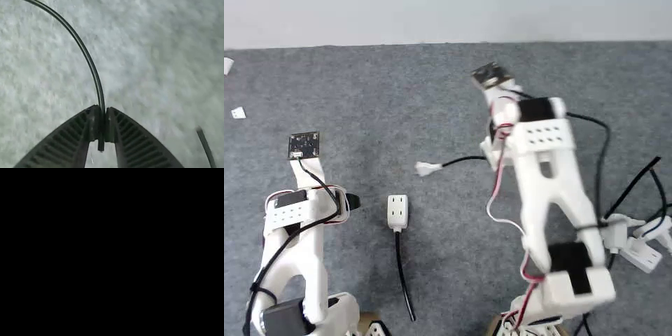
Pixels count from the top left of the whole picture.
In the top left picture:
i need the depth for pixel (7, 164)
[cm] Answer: 21.7 centimetres
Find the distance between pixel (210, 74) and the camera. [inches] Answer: 7.3 inches
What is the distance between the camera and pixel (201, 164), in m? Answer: 0.218 metres
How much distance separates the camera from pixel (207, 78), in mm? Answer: 187 millimetres
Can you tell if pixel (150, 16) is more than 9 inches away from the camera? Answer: no
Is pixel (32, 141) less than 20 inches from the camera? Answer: yes
